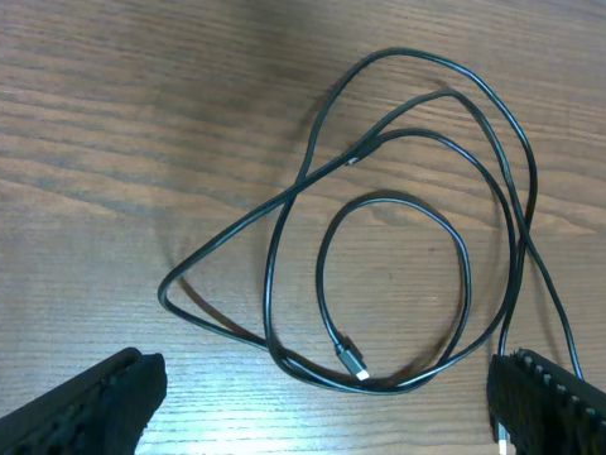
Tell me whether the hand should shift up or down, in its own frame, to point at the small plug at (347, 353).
Down.
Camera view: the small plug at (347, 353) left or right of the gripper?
Right.
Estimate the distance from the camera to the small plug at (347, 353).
27.8 cm.
